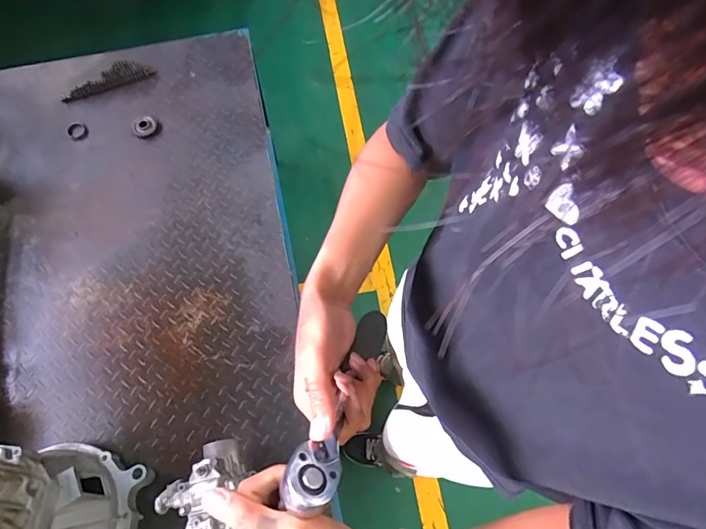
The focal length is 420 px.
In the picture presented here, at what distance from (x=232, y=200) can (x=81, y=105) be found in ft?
2.008

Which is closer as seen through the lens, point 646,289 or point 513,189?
point 646,289

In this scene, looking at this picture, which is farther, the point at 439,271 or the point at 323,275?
the point at 439,271

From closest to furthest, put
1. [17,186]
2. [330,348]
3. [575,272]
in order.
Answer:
[575,272]
[330,348]
[17,186]

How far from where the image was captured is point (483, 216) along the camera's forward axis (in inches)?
15.10

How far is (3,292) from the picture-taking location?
100.5 cm

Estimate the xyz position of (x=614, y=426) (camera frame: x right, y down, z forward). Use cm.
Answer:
(18.0, 11.3, 30.3)

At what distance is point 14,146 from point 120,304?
0.587m

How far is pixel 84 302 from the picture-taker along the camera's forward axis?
976mm

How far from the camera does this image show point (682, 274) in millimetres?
226

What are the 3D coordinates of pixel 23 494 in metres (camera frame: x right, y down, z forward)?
(-0.509, 0.355, 0.618)

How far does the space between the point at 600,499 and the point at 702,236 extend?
0.752 ft

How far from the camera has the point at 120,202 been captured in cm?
108.3

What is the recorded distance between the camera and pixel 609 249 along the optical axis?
0.256 metres

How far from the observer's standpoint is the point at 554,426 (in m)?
0.359

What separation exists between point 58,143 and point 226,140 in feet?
1.532

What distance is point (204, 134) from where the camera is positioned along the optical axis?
45.13 inches

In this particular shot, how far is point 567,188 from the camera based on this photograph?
273mm

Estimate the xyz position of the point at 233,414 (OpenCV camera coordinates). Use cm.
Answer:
(-26.2, 32.6, 89.9)

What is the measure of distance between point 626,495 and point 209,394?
0.801m

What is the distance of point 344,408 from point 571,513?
0.225 metres

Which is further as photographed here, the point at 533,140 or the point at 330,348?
the point at 330,348

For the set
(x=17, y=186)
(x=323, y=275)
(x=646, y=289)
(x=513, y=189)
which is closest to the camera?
(x=646, y=289)
